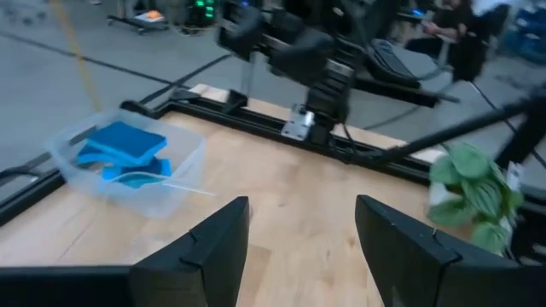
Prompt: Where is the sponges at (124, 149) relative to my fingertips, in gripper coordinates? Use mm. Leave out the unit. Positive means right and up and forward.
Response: -243, -79, 302

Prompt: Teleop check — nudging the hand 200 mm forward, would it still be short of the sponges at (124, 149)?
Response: Yep.

